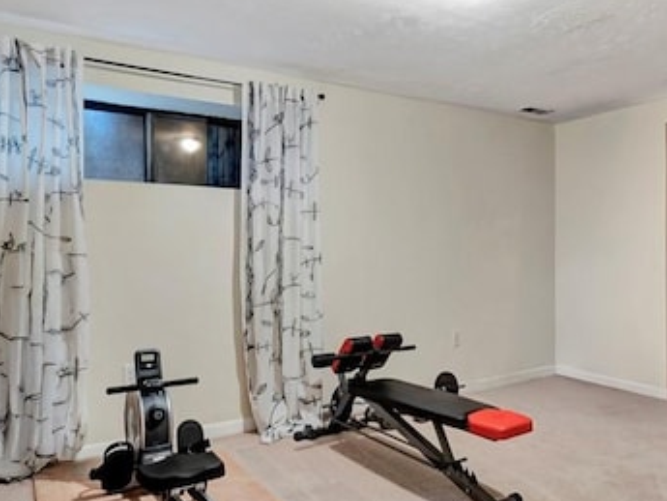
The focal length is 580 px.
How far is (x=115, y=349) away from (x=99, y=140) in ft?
3.96

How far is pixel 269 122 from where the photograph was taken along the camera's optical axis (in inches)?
145

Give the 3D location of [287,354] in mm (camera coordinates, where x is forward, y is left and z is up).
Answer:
(3698, 285, -655)

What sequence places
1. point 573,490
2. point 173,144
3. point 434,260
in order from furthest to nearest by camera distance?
point 434,260 > point 173,144 > point 573,490

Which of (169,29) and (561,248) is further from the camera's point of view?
(561,248)

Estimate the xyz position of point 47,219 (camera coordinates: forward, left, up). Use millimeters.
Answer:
(3020, 1439, 158)

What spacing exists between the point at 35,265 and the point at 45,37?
1.23 metres

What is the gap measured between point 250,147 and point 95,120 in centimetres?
90

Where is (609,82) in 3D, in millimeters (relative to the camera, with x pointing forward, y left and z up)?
(3958, -1923, 1168)

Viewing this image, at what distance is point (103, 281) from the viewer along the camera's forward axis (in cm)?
329

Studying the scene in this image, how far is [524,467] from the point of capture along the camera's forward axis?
303cm

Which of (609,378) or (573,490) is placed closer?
(573,490)

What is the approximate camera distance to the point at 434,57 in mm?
3510

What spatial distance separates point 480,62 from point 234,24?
5.06 ft

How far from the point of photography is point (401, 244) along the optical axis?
4.38 m

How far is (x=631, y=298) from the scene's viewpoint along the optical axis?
15.1ft

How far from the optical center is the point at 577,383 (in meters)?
4.84

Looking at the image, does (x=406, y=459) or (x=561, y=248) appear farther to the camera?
(x=561, y=248)

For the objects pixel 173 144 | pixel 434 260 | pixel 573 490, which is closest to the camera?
pixel 573 490

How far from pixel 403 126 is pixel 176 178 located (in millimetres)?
1743

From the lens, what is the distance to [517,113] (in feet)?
16.0

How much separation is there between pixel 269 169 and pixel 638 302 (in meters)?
3.10

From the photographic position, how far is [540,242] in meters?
5.13
